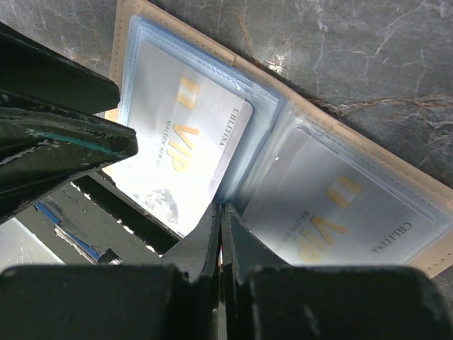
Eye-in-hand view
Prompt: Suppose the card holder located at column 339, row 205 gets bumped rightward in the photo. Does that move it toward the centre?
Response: No.

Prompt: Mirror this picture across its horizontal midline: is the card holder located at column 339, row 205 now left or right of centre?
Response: Right.

